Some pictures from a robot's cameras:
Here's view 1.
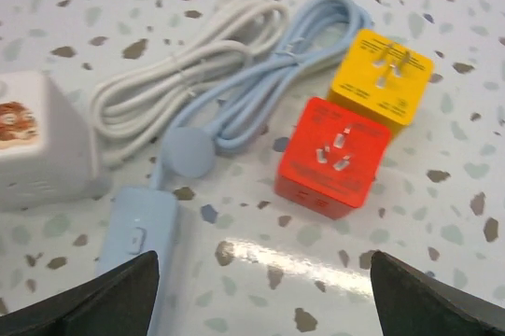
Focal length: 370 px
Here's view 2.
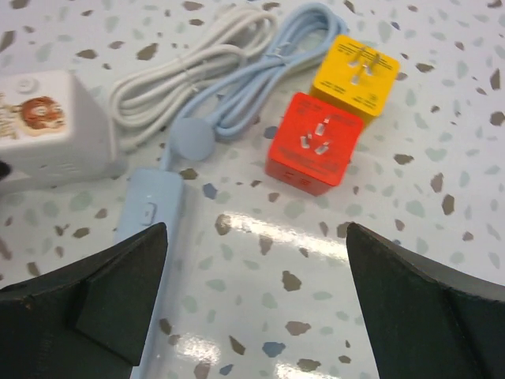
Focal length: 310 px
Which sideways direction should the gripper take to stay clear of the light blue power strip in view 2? right
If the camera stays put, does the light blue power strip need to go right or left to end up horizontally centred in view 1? right
